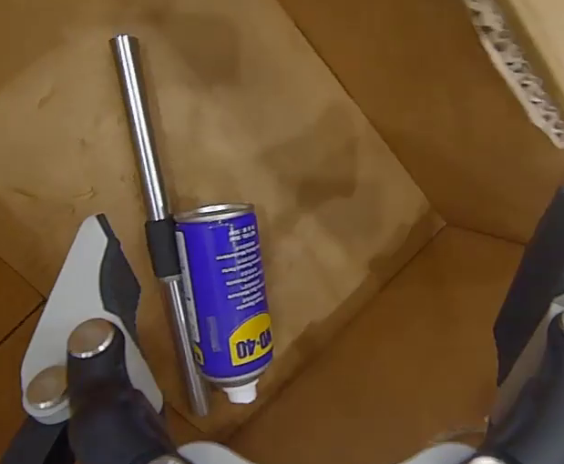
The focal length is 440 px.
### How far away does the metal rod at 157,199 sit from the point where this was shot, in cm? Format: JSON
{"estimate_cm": 26.1}

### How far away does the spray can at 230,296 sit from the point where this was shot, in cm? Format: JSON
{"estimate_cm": 24.1}

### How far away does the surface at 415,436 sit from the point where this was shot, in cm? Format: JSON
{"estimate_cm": 19.7}

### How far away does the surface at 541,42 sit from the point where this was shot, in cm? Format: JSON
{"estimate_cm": 12.9}

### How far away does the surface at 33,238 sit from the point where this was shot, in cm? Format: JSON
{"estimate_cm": 25.9}

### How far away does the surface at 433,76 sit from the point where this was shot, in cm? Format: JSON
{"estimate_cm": 18.2}

